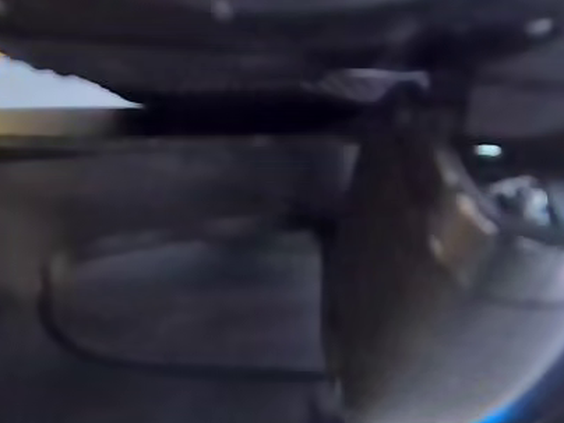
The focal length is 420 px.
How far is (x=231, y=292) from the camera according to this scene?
0.428ft

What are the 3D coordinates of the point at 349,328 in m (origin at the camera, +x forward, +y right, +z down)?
(0.077, 0.012, 0.021)

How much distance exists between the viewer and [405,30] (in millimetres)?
42

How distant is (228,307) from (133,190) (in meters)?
0.05

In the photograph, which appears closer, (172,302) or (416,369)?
(416,369)

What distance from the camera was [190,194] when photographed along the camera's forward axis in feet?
0.36

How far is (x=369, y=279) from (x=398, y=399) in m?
0.02

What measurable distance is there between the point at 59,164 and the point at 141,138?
3.7cm

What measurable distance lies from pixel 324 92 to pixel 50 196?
0.271 ft

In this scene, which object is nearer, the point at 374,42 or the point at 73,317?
the point at 374,42

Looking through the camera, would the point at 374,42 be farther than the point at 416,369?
No

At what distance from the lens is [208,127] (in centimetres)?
8.8

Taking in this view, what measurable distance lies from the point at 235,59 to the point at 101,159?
0.225 feet

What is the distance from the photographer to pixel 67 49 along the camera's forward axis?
5.1 cm

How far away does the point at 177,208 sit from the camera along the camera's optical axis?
0.11 meters

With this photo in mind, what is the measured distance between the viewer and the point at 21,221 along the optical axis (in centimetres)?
11.1

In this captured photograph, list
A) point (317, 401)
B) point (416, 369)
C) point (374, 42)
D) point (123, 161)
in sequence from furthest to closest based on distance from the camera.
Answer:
point (317, 401) → point (123, 161) → point (416, 369) → point (374, 42)

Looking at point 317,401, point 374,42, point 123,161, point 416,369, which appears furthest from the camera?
point 317,401

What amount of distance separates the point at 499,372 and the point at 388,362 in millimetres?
18

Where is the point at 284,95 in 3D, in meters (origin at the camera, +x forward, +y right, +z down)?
(0.071, 0.000, -0.020)

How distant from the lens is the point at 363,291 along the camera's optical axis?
6.9 cm

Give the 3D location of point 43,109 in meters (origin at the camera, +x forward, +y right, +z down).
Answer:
(0.086, -0.050, -0.021)

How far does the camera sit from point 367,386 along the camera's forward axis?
75 mm
